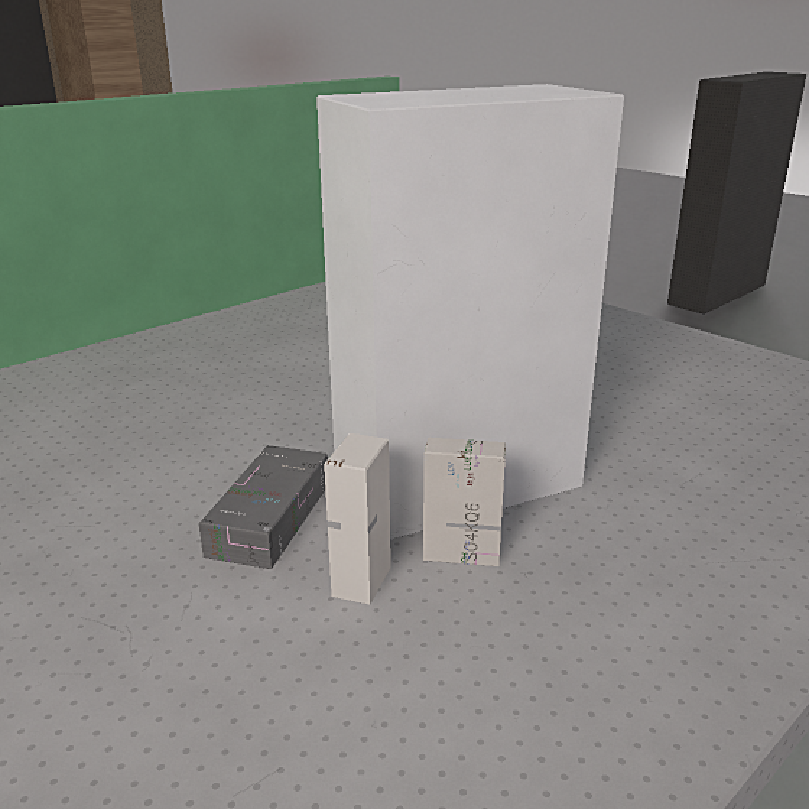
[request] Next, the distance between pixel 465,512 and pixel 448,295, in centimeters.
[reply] 11.4 cm.
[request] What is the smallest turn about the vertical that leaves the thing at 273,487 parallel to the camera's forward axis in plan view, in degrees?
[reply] 16 degrees.
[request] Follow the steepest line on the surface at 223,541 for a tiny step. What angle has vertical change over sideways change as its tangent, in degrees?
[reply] 90 degrees.
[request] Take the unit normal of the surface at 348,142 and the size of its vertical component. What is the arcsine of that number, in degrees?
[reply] 0 degrees.
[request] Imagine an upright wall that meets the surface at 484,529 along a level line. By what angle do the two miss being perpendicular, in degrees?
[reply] 90 degrees.
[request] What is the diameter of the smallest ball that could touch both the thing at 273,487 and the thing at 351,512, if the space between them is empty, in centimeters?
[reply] 4.0 cm.
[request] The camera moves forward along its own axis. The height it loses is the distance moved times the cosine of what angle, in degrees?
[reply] 64 degrees.
